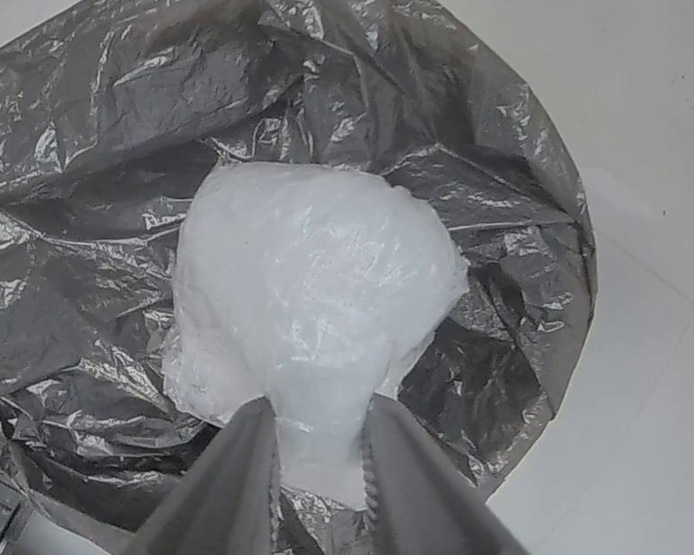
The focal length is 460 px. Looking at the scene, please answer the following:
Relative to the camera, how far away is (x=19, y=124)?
108mm

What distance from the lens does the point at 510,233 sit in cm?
15.9

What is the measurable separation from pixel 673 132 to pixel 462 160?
47.6cm

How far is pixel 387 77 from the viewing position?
133 millimetres

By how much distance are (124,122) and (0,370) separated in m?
0.090

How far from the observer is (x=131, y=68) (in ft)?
0.363

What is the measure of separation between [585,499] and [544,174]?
2.016 ft

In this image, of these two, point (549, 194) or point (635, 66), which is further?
point (635, 66)

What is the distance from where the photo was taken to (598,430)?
546mm

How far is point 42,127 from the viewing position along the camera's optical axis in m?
0.109

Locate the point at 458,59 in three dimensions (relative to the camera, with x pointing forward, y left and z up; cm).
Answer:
(13.3, -3.7, 6.8)

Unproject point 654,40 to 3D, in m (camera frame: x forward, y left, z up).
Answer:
(0.413, -0.356, 0.244)

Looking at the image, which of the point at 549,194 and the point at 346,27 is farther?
the point at 549,194

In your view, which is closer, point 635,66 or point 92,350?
point 92,350

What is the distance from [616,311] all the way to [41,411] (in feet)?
1.792

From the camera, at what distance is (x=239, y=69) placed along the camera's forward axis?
12.2 centimetres

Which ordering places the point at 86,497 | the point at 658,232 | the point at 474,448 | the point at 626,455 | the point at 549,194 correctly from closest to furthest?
the point at 86,497
the point at 549,194
the point at 474,448
the point at 658,232
the point at 626,455

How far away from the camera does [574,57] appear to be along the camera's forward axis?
0.399m

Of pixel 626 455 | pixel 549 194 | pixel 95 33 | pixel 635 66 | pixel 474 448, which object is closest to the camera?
pixel 95 33

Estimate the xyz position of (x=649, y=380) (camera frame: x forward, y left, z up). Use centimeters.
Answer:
(54.4, -38.7, -14.8)

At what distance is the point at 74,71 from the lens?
10.7 centimetres

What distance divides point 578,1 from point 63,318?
1.662 feet
